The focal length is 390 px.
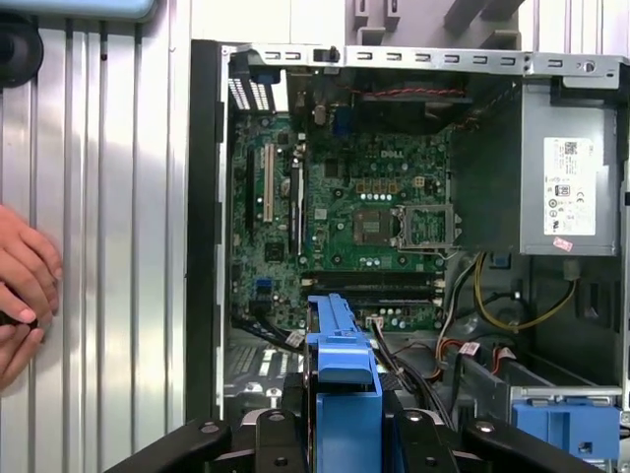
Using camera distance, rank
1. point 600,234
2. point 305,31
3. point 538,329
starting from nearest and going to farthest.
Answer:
point 600,234
point 538,329
point 305,31

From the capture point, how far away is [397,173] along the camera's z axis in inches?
17.61

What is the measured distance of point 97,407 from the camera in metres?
0.456

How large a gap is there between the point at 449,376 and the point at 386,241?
15.8 cm

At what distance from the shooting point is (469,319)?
455mm

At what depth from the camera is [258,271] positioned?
44.2 cm

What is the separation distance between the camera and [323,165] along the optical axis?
445 millimetres

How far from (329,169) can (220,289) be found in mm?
210

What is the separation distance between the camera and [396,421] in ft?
0.374

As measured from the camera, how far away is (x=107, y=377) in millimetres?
457

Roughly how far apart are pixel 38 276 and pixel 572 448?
531mm

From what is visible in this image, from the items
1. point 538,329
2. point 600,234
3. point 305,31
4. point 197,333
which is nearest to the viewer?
point 197,333

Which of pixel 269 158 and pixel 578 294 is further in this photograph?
pixel 269 158

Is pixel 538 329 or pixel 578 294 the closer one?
pixel 578 294

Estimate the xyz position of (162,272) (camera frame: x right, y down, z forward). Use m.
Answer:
(-0.176, 0.037, 0.459)

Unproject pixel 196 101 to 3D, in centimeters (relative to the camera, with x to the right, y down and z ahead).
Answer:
(-8.5, -10.2, 28.5)

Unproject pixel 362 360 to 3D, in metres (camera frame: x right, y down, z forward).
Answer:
(0.017, 0.040, 0.132)

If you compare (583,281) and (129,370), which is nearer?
(583,281)

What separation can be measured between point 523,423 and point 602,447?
0.065 metres

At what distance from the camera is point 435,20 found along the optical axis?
46.1 centimetres

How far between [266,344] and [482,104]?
33.5cm

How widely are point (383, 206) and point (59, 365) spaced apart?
0.422 meters

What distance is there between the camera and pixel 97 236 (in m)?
0.458
